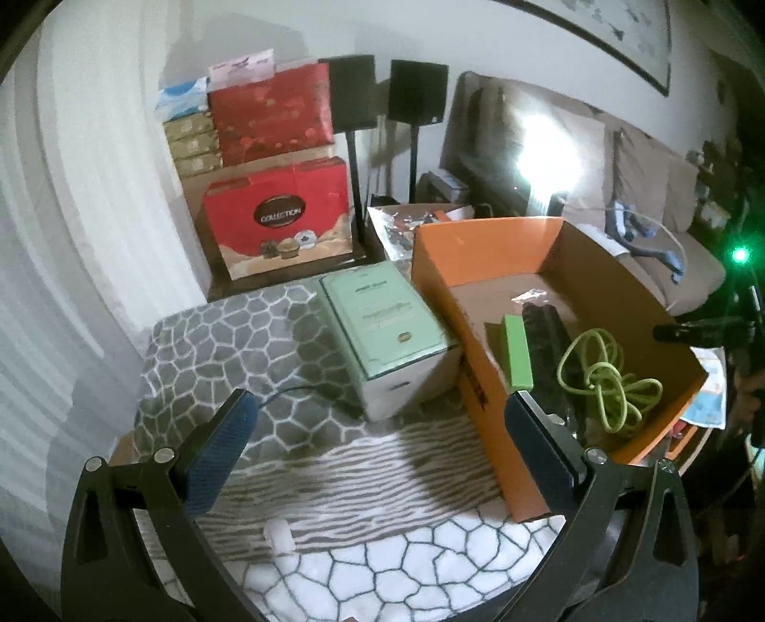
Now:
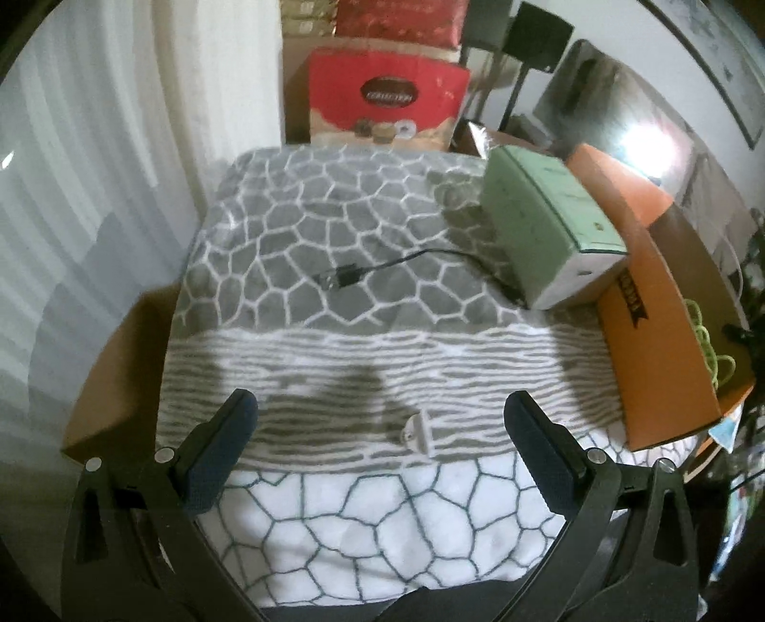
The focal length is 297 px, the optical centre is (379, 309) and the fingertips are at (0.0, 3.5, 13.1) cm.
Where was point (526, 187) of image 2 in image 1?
[332, 324]
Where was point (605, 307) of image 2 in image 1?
[463, 392]
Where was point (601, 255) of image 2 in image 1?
[403, 369]
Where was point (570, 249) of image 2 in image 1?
[360, 379]
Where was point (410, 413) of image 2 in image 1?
[273, 521]
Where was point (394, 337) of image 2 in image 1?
[259, 468]
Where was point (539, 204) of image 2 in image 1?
[339, 336]
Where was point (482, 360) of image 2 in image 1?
[327, 476]
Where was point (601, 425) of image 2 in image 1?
[468, 508]
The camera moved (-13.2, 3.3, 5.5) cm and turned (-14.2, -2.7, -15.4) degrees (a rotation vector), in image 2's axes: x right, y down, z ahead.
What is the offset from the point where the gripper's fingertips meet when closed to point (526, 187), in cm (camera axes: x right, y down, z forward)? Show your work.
Match in image 1: (332, 324)
Lens distortion: too large to triangulate
Depth ≈ 18.9 cm
Right of the camera ≈ 11.0 cm
Down from the camera ≈ -9.1 cm
Offset = (right, down, depth) − fingertips = (11.0, -9.1, 18.9) − (0.0, 3.5, 13.1) = (11.0, -12.6, 5.8) cm
Between the fingers? no
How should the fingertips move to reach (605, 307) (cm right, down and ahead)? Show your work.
Match in image 1: (463, 392)
Lens distortion: too large to triangulate
Depth ≈ 21.4 cm
Right of the camera ≈ 20.7 cm
Down from the camera ≈ -0.1 cm
Offset = (right, down, depth) − fingertips = (20.7, -0.1, 21.4) − (0.0, 3.5, 13.1) = (20.7, -3.6, 8.3) cm
Between the fingers? no
